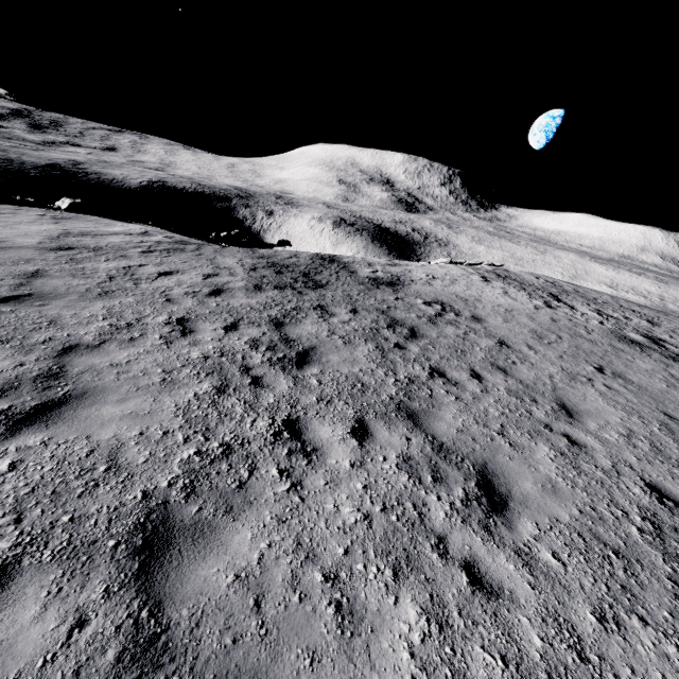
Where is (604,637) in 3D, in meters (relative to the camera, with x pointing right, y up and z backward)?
(2.39, -2.68, -3.06)

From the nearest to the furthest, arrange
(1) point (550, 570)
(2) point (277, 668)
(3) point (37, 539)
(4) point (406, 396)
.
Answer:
(2) point (277, 668), (3) point (37, 539), (1) point (550, 570), (4) point (406, 396)

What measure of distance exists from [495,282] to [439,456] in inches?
779

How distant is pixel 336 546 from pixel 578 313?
19.6m

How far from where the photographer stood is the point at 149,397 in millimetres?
4945

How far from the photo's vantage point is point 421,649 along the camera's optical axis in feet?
8.91

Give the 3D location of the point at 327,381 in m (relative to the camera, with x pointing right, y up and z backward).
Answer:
(-0.23, -0.79, -6.38)

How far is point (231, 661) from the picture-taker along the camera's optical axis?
7.88 ft

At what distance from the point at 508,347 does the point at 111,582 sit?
34.9ft

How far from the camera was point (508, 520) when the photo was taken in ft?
13.6

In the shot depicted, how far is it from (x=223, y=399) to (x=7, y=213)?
14.7m

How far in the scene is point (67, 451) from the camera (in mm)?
3723

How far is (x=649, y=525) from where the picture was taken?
15.1ft

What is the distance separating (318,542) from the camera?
3410 mm

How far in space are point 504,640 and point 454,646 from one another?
1.57 ft

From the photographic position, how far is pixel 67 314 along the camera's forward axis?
6.66 meters

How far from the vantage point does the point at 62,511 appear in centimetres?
309

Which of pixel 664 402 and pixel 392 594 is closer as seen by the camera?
pixel 392 594

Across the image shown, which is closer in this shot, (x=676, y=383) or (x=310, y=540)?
(x=310, y=540)

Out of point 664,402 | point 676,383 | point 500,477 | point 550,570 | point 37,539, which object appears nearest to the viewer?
point 37,539

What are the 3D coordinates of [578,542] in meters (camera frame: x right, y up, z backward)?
(2.84, -2.41, -4.03)

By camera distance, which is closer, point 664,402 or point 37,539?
point 37,539

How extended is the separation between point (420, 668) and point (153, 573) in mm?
2247
